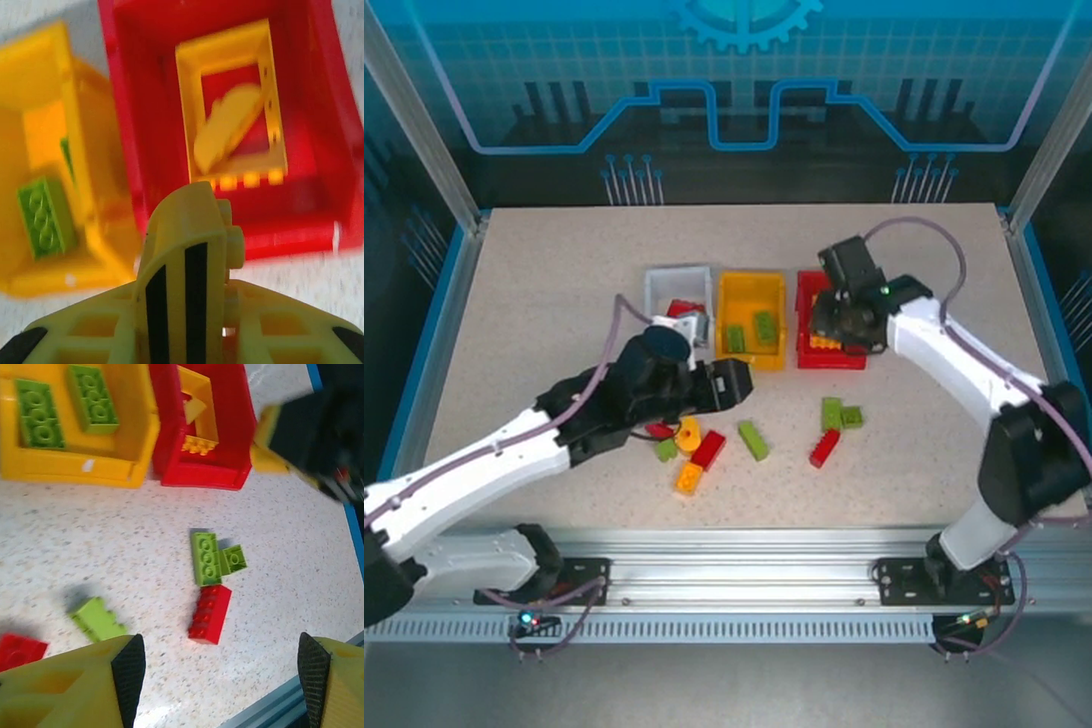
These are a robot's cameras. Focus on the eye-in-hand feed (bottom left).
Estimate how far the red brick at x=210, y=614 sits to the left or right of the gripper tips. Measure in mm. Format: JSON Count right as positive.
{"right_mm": -13}
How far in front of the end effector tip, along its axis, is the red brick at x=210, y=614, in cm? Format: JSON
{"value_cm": 18.9}
